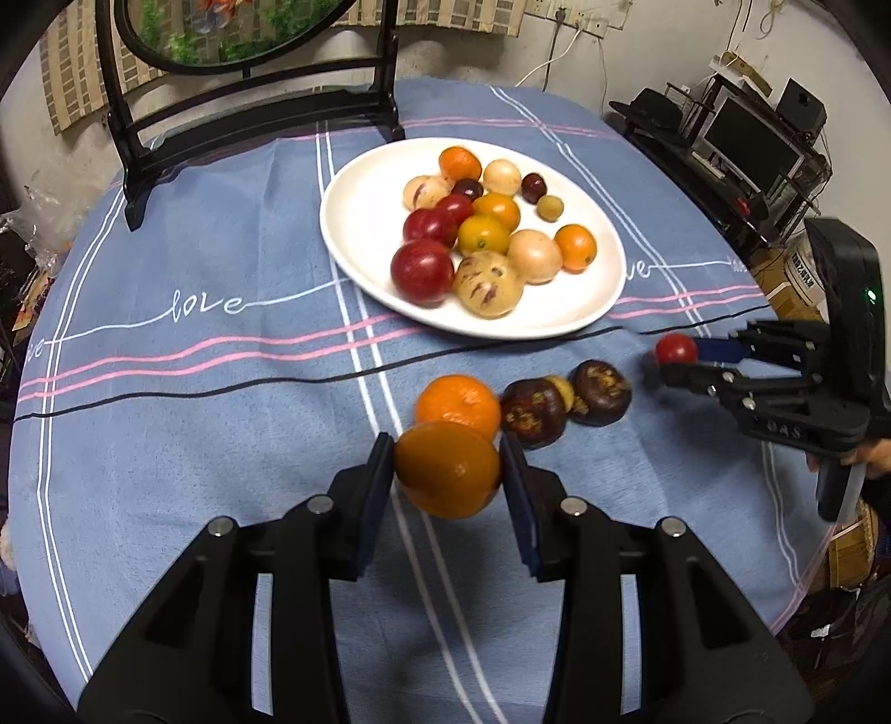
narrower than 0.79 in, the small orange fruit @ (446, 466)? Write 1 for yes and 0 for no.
0
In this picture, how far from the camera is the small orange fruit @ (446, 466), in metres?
0.103
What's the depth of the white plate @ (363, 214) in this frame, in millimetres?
259
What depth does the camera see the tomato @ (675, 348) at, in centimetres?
18.4
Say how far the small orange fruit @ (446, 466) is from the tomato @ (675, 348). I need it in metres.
0.173
